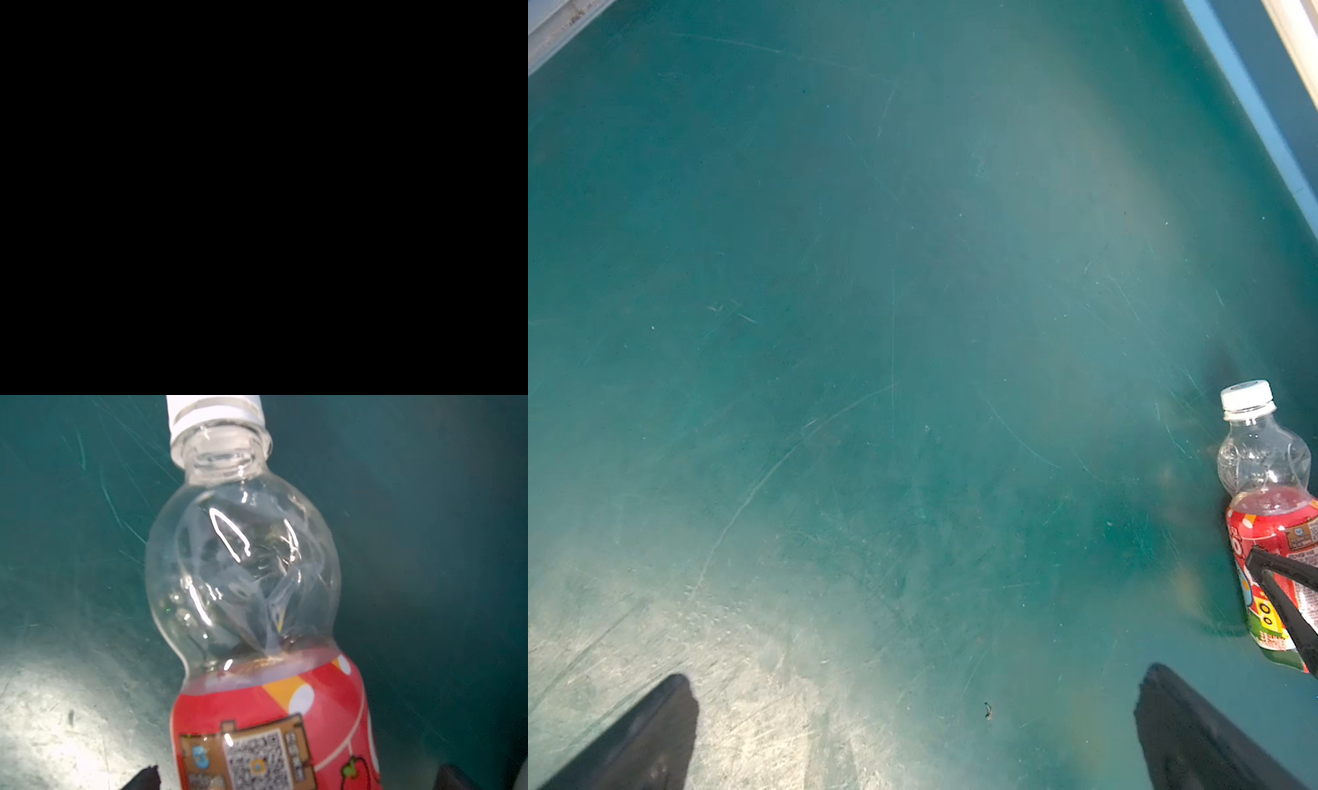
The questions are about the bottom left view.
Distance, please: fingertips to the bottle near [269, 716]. about 3.5 centimetres
